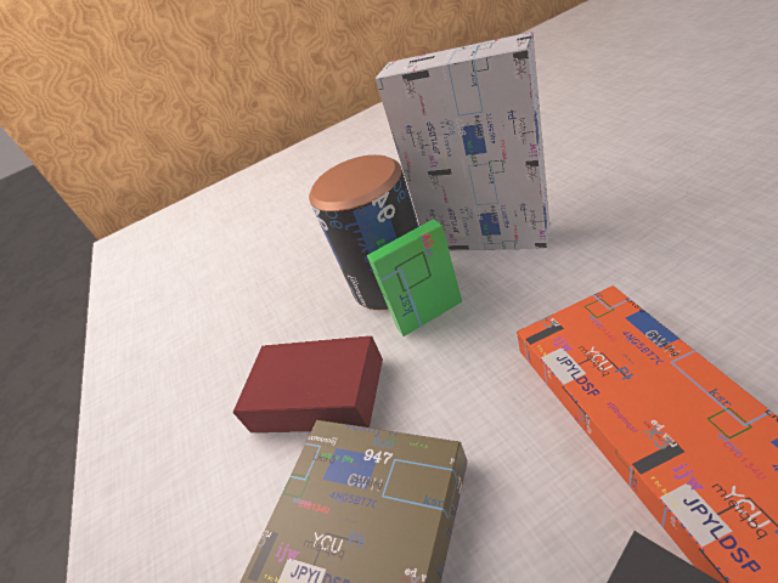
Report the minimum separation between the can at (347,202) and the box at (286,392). 1.9 inches.
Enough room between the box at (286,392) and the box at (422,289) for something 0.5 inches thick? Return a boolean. True
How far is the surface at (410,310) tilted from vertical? 0 degrees.
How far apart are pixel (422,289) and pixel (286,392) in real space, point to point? 4.8 inches.
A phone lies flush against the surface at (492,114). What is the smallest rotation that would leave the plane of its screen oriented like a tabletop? 90 degrees.
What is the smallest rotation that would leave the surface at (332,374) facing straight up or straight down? 0 degrees.
